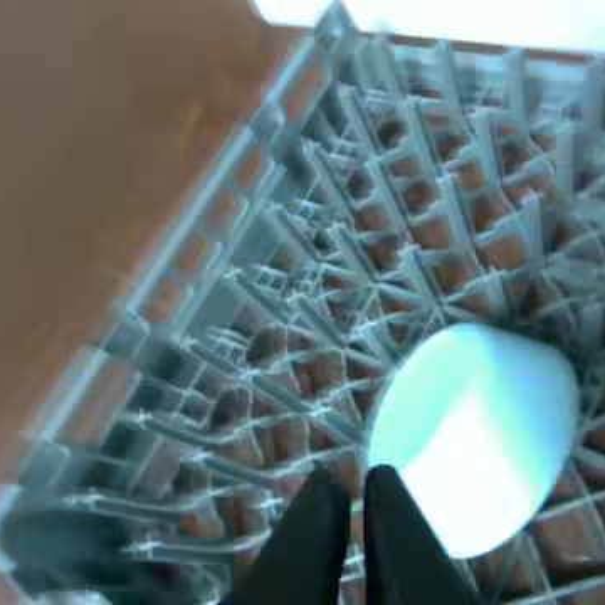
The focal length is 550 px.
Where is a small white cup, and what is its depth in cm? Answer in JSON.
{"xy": [473, 422], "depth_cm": 24.8}
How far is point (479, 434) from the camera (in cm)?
24.6
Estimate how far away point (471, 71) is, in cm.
44.7
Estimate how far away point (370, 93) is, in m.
0.47
